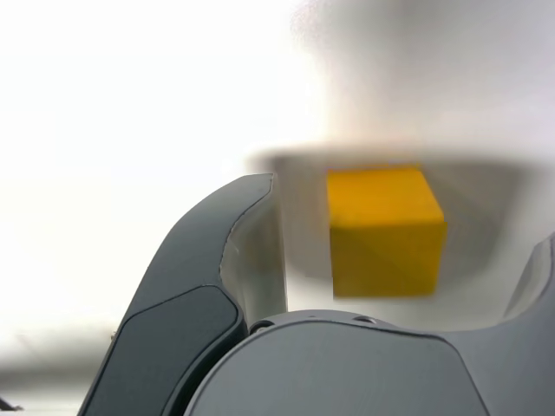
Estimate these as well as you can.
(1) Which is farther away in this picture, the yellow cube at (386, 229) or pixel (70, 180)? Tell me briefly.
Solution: Looks like pixel (70, 180).
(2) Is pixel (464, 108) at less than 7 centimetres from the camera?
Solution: No.
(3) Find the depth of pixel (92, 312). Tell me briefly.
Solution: Pixel (92, 312) sits about 23.4 centimetres away.
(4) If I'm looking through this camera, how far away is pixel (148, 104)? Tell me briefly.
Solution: 14.3 centimetres or so.
